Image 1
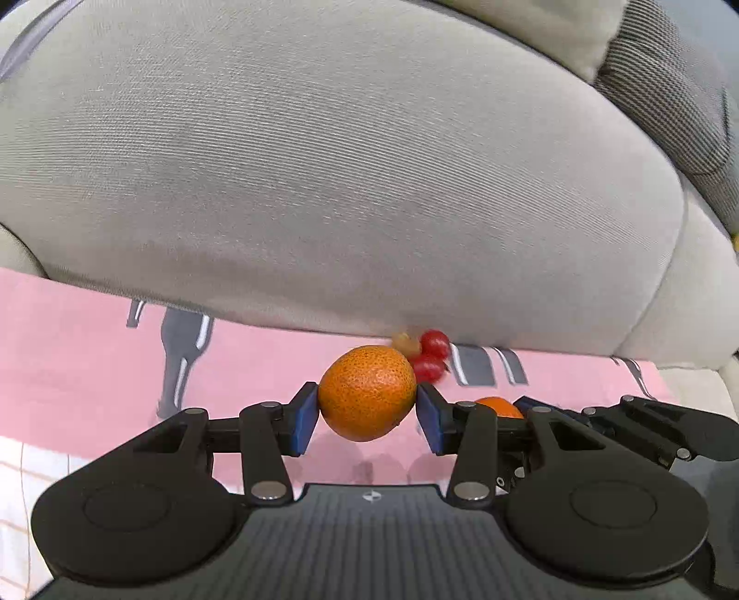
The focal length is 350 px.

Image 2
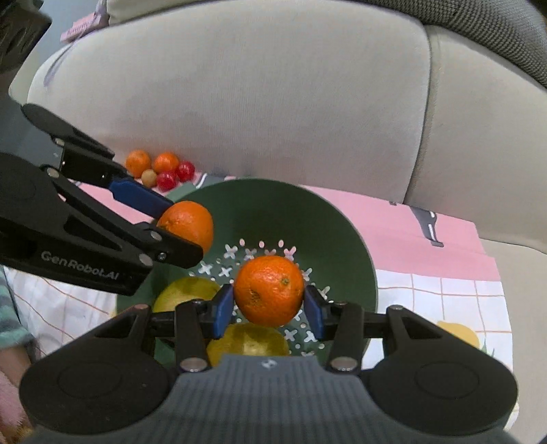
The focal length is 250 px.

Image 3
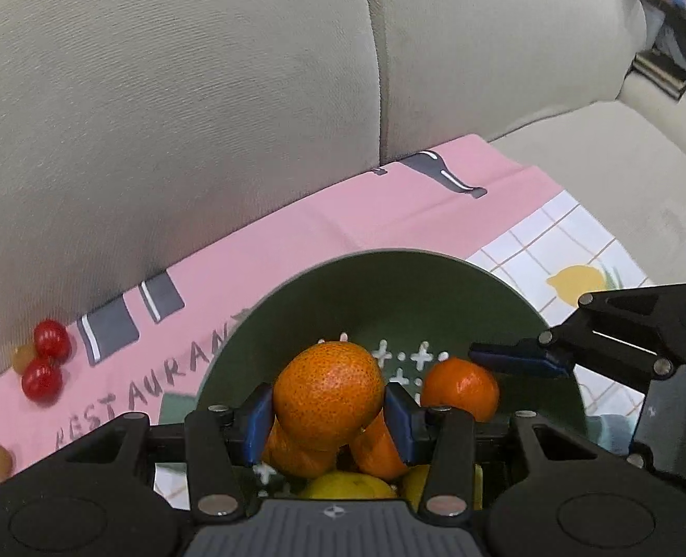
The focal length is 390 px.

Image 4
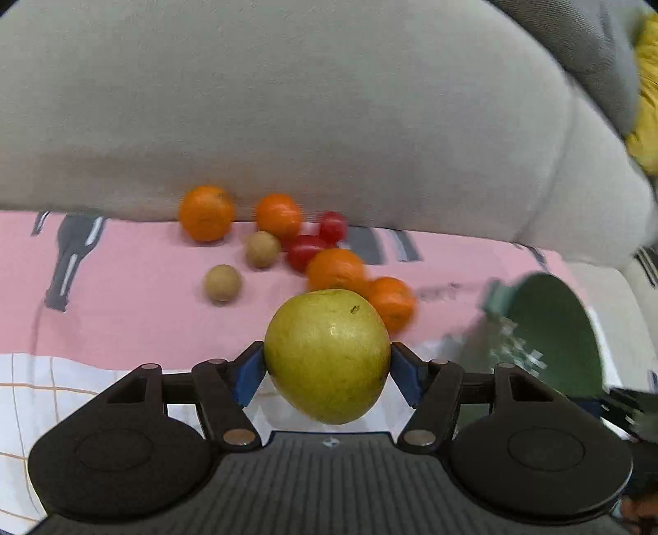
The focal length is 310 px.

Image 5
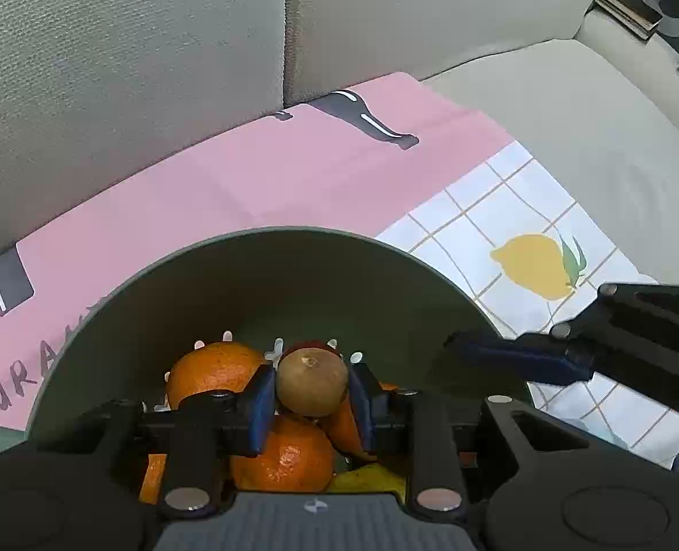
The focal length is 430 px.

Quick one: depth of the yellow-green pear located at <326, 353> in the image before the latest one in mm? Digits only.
118
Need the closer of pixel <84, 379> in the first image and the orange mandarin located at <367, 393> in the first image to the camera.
orange mandarin located at <367, 393> in the first image
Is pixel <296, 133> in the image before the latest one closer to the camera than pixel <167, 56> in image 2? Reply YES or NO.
YES
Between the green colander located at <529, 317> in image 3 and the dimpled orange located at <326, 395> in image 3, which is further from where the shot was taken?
green colander
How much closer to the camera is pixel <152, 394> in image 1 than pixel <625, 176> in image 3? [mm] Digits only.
220
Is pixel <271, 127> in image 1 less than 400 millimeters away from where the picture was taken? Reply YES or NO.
YES
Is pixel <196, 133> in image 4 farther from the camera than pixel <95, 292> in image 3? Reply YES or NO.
NO
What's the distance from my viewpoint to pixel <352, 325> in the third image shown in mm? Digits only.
227
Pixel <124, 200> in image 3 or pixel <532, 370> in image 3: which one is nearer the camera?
pixel <532, 370> in image 3
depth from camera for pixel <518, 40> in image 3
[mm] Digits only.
378
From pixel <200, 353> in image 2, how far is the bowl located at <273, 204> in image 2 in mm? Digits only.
182
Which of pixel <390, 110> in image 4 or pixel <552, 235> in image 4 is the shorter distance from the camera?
pixel <390, 110> in image 4
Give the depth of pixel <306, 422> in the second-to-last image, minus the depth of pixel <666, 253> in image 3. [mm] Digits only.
-157
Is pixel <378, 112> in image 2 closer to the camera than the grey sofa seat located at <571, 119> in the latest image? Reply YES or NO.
YES
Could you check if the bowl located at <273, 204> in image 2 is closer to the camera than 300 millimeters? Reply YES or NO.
YES
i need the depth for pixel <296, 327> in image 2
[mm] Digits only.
229
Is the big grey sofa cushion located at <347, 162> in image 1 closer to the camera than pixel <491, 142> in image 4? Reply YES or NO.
YES
